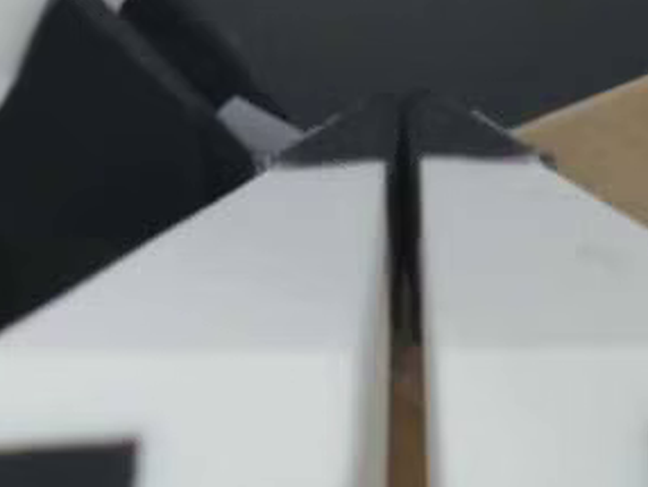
Q1. How far into the scene is the surface at [418, 71], counting from the camera? Use centimetres. A rough figure will do. Answer in JSON.
A1. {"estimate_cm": 29}

Q2. Report the depth value at the surface at [481, 315]. Use centimetres. A rough figure will do. Answer in JSON.
A2. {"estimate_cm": 7}

Q3. Which is the more faraway one, the surface at [524, 60] or the surface at [578, 345]? Answer in JSON.
A3. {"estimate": "surface at [524, 60]"}

Q4. Estimate the distance between the camera and the surface at [227, 345]. Use centimetres. A rough figure will do. Answer in JSON.
A4. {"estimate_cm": 7}

Q5. i need the depth for the surface at [248, 422]
Use centimetres. A rough figure will do. Answer in JSON.
A5. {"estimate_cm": 6}

Q6. How far from the camera would you say the surface at [565, 254] is? Use centimetres. A rough figure will do. Answer in JSON.
A6. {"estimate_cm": 8}

Q7. Between the surface at [248, 422] and the surface at [418, 71], what's the distance? Use centimetres. A rough figure will do. Answer in JSON.
A7. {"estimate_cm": 24}

